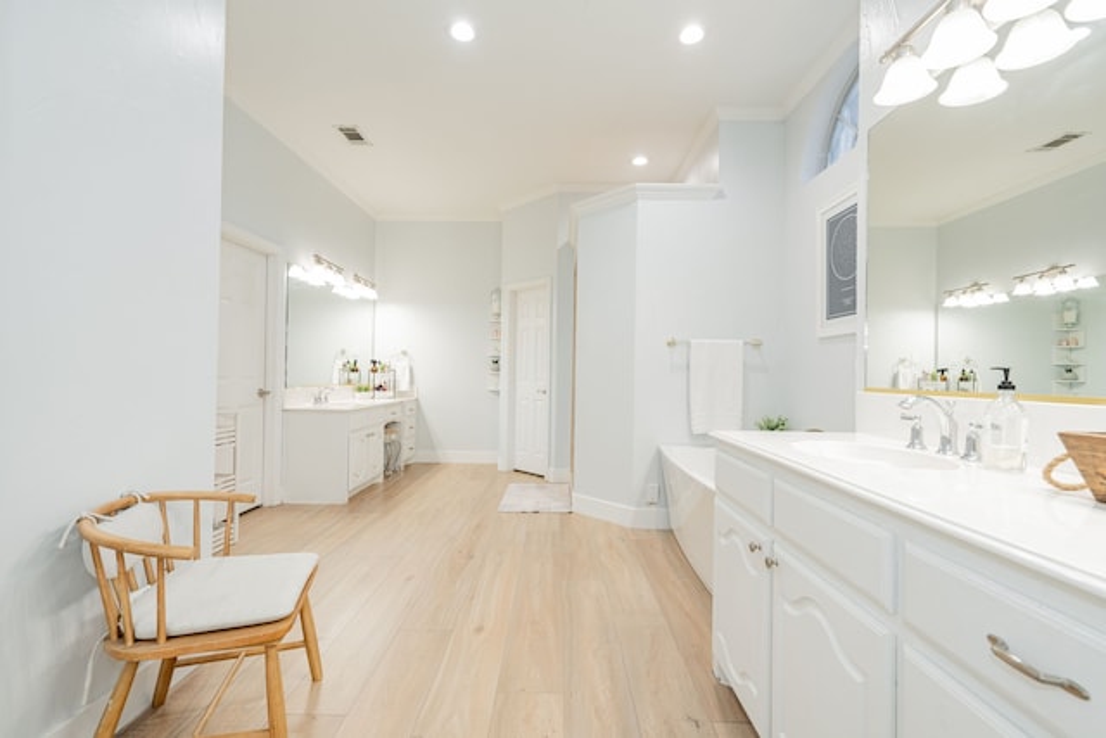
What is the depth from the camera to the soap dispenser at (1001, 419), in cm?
116.6
